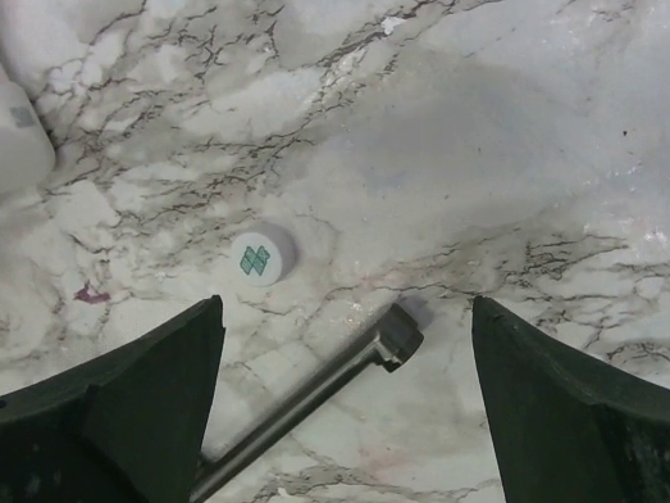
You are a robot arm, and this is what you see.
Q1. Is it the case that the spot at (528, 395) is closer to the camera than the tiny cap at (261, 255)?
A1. Yes.

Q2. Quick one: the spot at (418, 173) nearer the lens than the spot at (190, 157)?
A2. Yes.

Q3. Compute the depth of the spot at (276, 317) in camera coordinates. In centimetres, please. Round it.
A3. Seen from the camera, the spot at (276, 317) lies at a depth of 27 centimeters.

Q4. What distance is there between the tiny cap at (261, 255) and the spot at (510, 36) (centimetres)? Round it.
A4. The vector from the tiny cap at (261, 255) to the spot at (510, 36) has a length of 14 centimeters.

